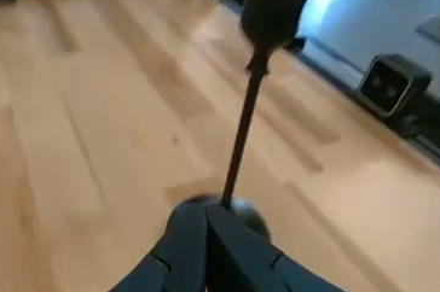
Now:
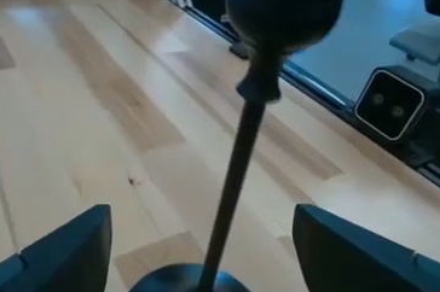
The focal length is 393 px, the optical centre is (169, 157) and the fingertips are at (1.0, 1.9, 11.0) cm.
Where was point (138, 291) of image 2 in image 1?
[179, 207]
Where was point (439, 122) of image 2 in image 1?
[426, 102]
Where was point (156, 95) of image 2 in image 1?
[193, 76]
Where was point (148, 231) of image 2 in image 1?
[188, 173]
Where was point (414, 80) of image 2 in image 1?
[404, 67]
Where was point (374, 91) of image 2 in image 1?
[373, 75]
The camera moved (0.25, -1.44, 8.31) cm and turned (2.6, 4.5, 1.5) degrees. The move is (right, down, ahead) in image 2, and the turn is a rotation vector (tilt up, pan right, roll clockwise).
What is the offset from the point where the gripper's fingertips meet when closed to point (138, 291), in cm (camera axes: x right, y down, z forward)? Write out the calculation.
In image 1: (179, 207)
Lens distortion: small
Corrected for the turn = (179, 207) rotated by (-2.6, -4.5, -1.5) degrees = (150, 225)
Shift in y = 225 − 291 = -66 px
Pixels from centre = 225 − 157 = 68 px
Depth = (focal length × move down − pixels from centre × move ahead) ÷ shift = (393 × (-1.44) − 68 × 8.31) ÷ (-66) = (-565.92 − 565.08) ÷ (-66) = -1131 ÷ (-66) = 17.1 cm
Right of the camera = (x − centre x) × depth ÷ focal length = (138 − 169) × 17.1 ÷ 393 = -1.3 cm
Down from the camera = (y − centre y) × depth ÷ focal length = (291 − 157) × 17.1 ÷ 393 = 5.8 cm
From the fingertips = (right, down, depth) − fingertips = (-1.3, 5.8, 17.1) − (1.0, 1.9, 11.0) = (-2.3, 3.9, 6.1) cm
Between the fingers? no
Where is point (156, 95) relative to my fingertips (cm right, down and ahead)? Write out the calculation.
In image 1: (193, 76)
Lens distortion: small
Corrected for the turn = (193, 76) rotated by (-2.6, -4.5, -1.5) degrees = (160, 94)
Shift in x = 160 − 156 = 4 px, too small to triangulate
Depth by eye ≈ 34.0 cm
Right of the camera = (x − centre x) × depth ÷ focal length = (156 − 169) × 34.0 ÷ 393 = -1.1 cm
Down from the camera = (y − centre y) × depth ÷ focal length = (95 − 157) × 34.0 ÷ 393 = -5.4 cm
From the fingertips = (right, down, depth) − fingertips = (-1.1, -5.4, 34.0) − (1.0, 1.9, 11.0) = (-2.1, -7.3, 23.0) cm
Between the fingers? no
